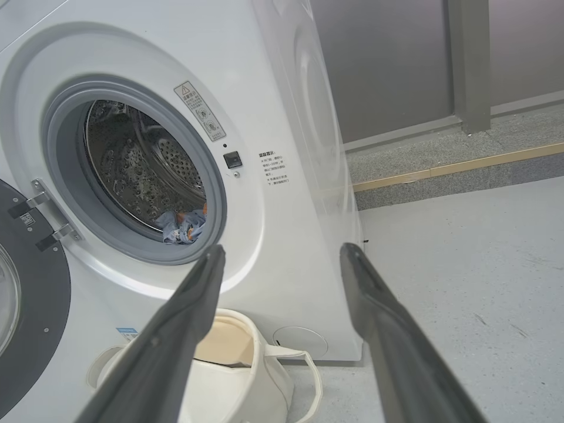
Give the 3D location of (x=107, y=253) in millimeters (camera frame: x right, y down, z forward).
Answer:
(-363, 87, 597)

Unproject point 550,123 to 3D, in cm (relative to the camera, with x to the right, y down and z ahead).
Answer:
(92.2, -30.4, 95.1)

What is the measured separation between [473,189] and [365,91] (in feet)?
1.836

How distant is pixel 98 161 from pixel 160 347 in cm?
64.0

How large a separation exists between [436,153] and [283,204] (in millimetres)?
875

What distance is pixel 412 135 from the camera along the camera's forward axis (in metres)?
1.206

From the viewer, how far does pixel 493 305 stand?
59.7cm

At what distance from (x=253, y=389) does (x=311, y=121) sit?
0.405 m

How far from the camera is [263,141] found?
37.2 centimetres

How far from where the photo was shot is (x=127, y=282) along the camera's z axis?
613mm

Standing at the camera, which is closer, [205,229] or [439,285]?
[205,229]

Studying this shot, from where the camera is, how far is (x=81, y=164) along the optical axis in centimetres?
55.1

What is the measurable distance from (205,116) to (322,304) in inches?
13.81

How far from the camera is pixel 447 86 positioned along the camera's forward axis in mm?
1104

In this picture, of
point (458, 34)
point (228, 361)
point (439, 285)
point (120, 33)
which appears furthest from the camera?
point (458, 34)

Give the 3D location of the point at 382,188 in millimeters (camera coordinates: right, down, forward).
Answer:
(362, -84, 1040)

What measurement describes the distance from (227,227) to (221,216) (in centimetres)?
2.3

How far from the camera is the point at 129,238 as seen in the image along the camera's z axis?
1.934 ft

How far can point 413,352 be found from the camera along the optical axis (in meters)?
0.065

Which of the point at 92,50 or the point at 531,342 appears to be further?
the point at 531,342

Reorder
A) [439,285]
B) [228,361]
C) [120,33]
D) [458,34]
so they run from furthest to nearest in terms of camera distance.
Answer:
[458,34] → [439,285] → [228,361] → [120,33]

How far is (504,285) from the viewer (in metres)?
0.628

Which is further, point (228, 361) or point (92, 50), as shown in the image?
point (228, 361)
